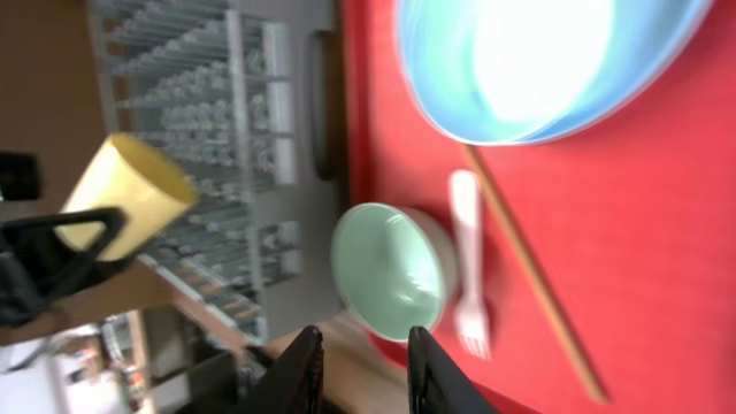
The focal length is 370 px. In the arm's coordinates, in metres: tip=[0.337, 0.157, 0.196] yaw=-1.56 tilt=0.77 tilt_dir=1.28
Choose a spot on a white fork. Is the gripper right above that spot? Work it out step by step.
White fork: at (472, 315)
Spot straight below the gripper: (580, 210)
Gap right in the image ≈ -0.067 m
Gap up in the image ≈ -0.098 m
Image right, in the arm's axes = (cos(yaw), sin(yaw)) = (cos(-1.56), sin(-1.56)) = (0.011, -1.000)
Image up, in the arm's axes = (-sin(yaw), cos(yaw)) = (1.000, 0.011)
Move = gap right * image right + gap up * image up = -0.067 * (0.011, -1.000) + (-0.098) * (1.000, 0.011) = (-0.099, 0.066) m
New position = tip + move = (0.337, 0.157) + (-0.099, 0.066) = (0.238, 0.223) m
Distance to move = sqrt((-0.099)^2 + 0.066^2) = 0.119 m
Lined up (within 0.02 m)? 0.119 >= 0.02, so no
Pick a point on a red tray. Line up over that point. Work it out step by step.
Red tray: at (619, 193)
Spot straight below the gripper: (580, 210)
Gap right in the image ≈ 0.019 m
Gap up in the image ≈ 0.014 m
Image right, in the arm's axes = (cos(yaw), sin(yaw)) = (cos(-1.56), sin(-1.56)) = (0.011, -1.000)
Image up, in the arm's axes = (-sin(yaw), cos(yaw)) = (1.000, 0.011)
Move = gap right * image right + gap up * image up = 0.019 * (0.011, -1.000) + 0.014 * (1.000, 0.011) = (0.014, -0.019) m
New position = tip + move = (0.337, 0.157) + (0.014, -0.019) = (0.351, 0.138) m
Distance to move = sqrt(0.014^2 + (-0.019)^2) = 0.024 m
Lined up to begin with (within 0.02 m)? 0.024 >= 0.02, so no
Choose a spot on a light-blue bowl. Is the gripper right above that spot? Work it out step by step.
Light-blue bowl: at (650, 28)
Spot straight below the gripper: (580, 210)
Gap right in the image ≈ 0.024 m
Gap up in the image ≈ 0.103 m
Image right, in the arm's axes = (cos(yaw), sin(yaw)) = (cos(-1.56), sin(-1.56)) = (0.011, -1.000)
Image up, in the arm's axes = (-sin(yaw), cos(yaw)) = (1.000, 0.011)
Move = gap right * image right + gap up * image up = 0.024 * (0.011, -1.000) + 0.103 * (1.000, 0.011) = (0.103, -0.023) m
New position = tip + move = (0.337, 0.157) + (0.103, -0.023) = (0.440, 0.134) m
Distance to move = sqrt(0.103^2 + (-0.023)^2) = 0.106 m
Lined up (within 0.02 m)? 0.106 >= 0.02, so no
